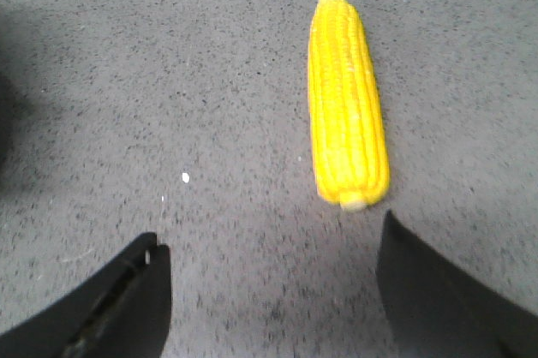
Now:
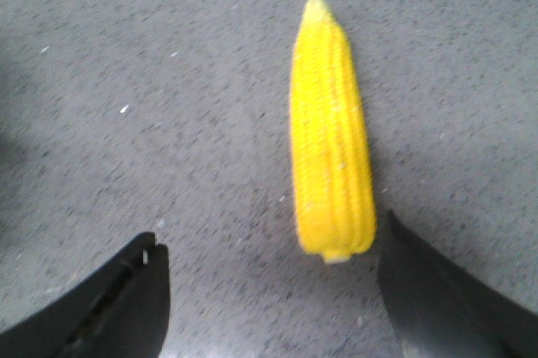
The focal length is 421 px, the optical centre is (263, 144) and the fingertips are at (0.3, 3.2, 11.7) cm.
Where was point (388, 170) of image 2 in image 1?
[400, 136]
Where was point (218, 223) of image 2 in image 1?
[240, 179]
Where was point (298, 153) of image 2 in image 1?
[316, 109]
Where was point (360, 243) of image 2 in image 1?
[375, 186]
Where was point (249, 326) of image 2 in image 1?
[268, 273]
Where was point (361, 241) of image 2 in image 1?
[377, 184]
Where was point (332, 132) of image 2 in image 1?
[348, 89]
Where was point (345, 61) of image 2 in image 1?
[359, 32]
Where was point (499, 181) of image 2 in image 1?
[505, 150]
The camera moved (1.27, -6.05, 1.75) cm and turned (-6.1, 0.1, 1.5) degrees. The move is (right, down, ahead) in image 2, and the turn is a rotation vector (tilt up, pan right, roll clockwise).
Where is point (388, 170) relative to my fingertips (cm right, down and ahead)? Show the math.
In image 1: (400, 136)
Lens distortion: small
Corrected for the turn = (400, 136) rotated by (6.1, -0.1, -1.5) degrees = (399, 87)
Parallax in y = 87 - 170 = -83 px
Pixels from centre = 87 - 144 = -57 px
Depth = (focal length * move down - pixels from centre * move ahead) / parallax = (421 * (-6.05) - (-57) * 1.75) / (-83) = (-2547.05 - (-99.75)) / (-83) = -2447.3 / (-83) = 29.5 cm
Right of the camera = (x - centre x) * depth / focal length = (388 - 263) * 29.5 / 421 = 8.8 cm
Down from the camera = (y - centre y) * depth / focal length = (170 - 144) * 29.5 / 421 = 1.8 cm
From the fingertips = (right, down, depth) - fingertips = (8.8, 1.8, 29.5) - (0.3, 3.2, 11.7) = (8.5, -1.4, 17.8) cm
Would the fingertips close on that exact spot? no
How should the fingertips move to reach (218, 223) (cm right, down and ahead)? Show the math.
In image 1: (240, 179)
Lens distortion: small
Corrected for the turn = (240, 179) rotated by (6.1, -0.1, -1.5) degrees = (240, 135)
Parallax in y = 135 - 223 = -88 px
Pixels from centre = 135 - 144 = -9 px
Depth = (focal length * move down - pixels from centre * move ahead) / parallax = (421 * (-6.05) - (-9) * 1.75) / (-88) = (-2547.05 - (-15.75)) / (-88) = -2531.3 / (-88) = 28.8 cm
Right of the camera = (x - centre x) * depth / focal length = (218 - 263) * 28.8 / 421 = -3.1 cm
Down from the camera = (y - centre y) * depth / focal length = (223 - 144) * 28.8 / 421 = 5.4 cm
From the fingertips = (right, down, depth) - fingertips = (-3.1, 5.4, 28.8) - (0.3, 3.2, 11.7) = (-3.4, 2.2, 17.1) cm
Would the fingertips close on that exact spot? no
